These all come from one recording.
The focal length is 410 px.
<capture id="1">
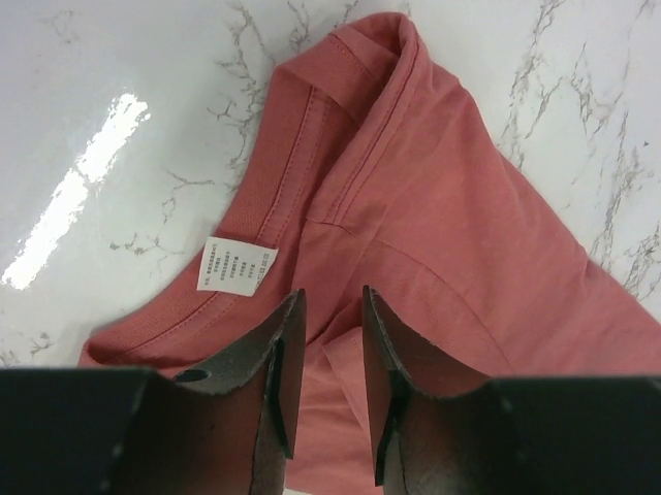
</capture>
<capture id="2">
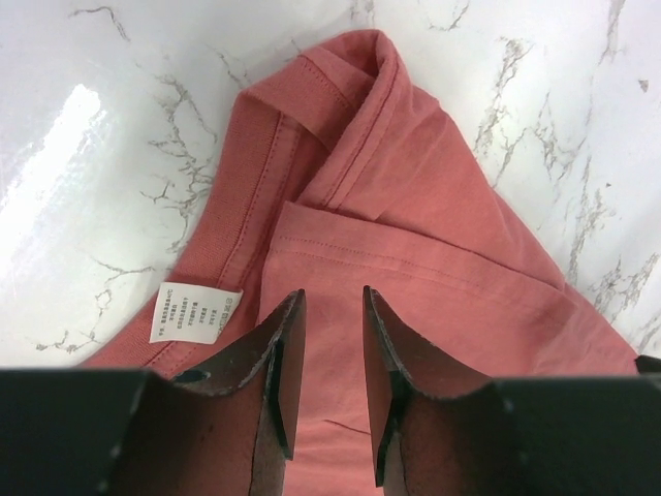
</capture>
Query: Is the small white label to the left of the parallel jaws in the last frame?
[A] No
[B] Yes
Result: B
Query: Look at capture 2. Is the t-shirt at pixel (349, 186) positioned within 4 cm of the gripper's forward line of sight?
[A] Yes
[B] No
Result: A
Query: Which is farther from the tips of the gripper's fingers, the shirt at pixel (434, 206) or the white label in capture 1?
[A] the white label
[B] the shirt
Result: B
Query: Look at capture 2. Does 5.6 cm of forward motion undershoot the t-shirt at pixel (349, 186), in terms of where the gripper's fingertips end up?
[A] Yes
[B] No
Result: B
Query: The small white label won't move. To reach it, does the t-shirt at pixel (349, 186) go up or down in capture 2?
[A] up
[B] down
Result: B
